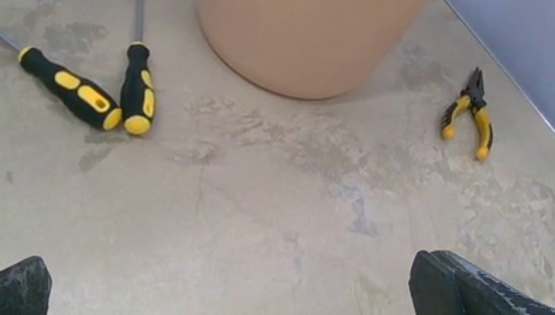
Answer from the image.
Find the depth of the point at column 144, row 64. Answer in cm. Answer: 55.2 centimeters.
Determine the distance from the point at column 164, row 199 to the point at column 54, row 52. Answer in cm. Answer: 17.6 centimeters.
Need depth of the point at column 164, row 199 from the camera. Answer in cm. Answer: 49.5 centimeters.
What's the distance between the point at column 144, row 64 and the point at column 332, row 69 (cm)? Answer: 17.7 centimeters.
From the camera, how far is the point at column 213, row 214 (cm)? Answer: 50.4 centimeters.
